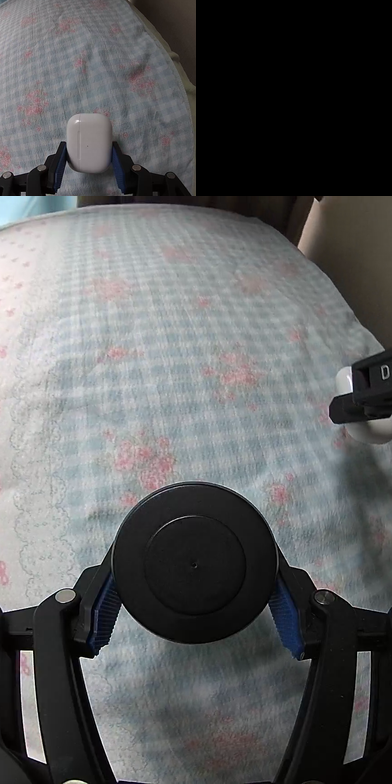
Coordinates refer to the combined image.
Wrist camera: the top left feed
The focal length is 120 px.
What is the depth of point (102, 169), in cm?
10.4
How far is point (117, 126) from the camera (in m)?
0.15
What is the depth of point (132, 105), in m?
0.15
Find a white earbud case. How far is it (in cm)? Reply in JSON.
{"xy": [89, 144], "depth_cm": 10.4}
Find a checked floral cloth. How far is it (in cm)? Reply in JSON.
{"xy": [53, 63], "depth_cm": 16.7}
